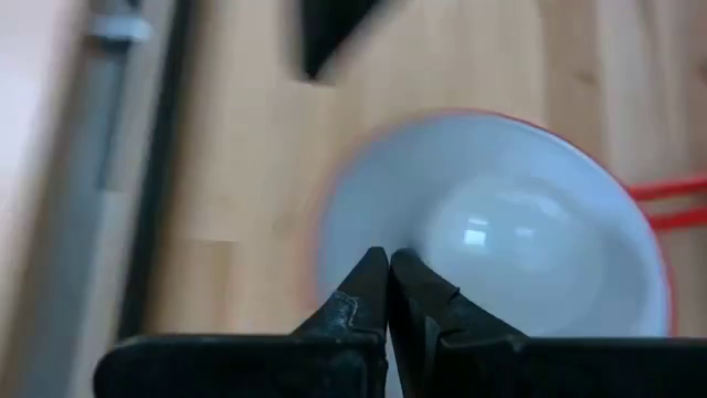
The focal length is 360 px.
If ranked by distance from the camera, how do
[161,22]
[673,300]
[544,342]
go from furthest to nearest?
[161,22]
[673,300]
[544,342]

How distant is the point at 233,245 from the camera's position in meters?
0.25

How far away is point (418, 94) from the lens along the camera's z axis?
0.26m

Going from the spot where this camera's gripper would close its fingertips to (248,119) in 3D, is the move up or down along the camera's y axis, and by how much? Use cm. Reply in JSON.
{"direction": "up", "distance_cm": 8.0}

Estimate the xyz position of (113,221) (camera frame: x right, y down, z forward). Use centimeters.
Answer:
(-17.0, 1.4, 24.8)

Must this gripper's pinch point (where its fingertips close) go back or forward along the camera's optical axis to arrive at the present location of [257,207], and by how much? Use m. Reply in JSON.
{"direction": "forward", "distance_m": 0.143}

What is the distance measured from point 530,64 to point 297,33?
219mm

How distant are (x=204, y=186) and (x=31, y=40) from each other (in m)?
0.21

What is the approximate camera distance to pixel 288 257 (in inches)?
9.67

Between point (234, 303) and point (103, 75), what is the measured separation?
0.21 meters

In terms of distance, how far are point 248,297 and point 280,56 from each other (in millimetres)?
179

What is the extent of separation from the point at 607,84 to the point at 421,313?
28.2 centimetres

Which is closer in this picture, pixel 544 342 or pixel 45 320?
pixel 544 342

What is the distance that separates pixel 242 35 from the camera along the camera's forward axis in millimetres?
277

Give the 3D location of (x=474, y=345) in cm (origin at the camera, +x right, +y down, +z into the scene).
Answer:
(1.5, 1.9, 4.6)

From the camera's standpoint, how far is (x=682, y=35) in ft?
0.87

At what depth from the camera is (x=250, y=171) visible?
0.844ft

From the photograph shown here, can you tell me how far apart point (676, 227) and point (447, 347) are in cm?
27.7

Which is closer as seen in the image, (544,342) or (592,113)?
(544,342)

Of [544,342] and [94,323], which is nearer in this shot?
[544,342]

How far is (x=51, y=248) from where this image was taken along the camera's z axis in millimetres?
265

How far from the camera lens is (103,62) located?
28.8cm

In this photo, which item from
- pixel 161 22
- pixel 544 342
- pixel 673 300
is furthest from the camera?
pixel 161 22

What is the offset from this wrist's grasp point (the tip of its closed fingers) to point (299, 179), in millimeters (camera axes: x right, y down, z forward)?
(-50, -35, 145)

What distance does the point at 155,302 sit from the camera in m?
0.24

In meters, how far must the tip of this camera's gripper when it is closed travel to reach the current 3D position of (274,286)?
0.15

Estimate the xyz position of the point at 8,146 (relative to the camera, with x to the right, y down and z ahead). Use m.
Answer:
(-0.276, -0.044, 0.281)
